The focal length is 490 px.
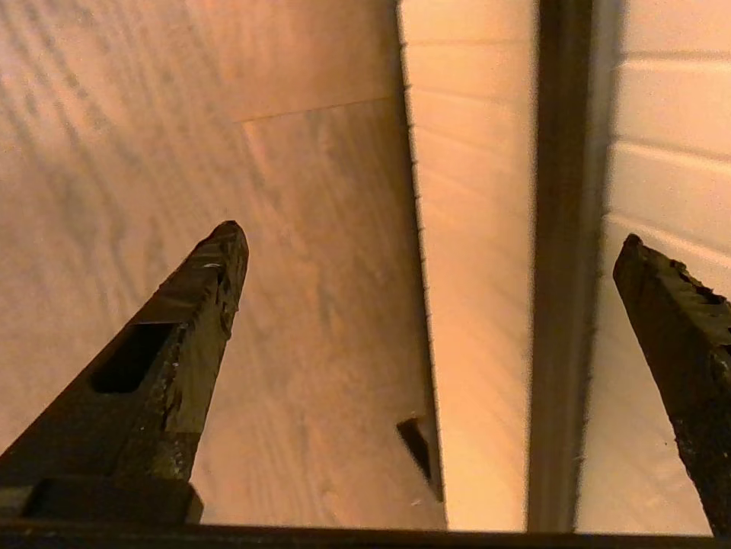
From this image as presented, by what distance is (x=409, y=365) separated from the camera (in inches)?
19.19

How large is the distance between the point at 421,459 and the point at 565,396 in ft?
1.101

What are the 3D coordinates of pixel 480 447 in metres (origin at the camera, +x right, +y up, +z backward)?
(0.071, -0.108, -0.301)

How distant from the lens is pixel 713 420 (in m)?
0.083

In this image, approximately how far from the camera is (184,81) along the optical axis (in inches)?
12.80

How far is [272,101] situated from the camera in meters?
0.347

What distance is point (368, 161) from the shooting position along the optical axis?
0.387 m

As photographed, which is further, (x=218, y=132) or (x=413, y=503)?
(x=413, y=503)

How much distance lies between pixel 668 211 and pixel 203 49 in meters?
0.301

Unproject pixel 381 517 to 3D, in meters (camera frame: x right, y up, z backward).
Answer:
(0.018, -0.280, -0.562)

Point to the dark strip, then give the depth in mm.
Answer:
(557,268), 155 mm

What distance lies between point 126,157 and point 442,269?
0.222 m

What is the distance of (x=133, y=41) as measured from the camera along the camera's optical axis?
30.8 cm

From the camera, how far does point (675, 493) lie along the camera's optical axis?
140 millimetres

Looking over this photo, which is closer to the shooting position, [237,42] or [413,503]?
[237,42]

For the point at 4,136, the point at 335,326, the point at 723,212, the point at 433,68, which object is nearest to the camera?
the point at 723,212

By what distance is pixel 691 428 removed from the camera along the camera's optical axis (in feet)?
0.293

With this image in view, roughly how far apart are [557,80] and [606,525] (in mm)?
158
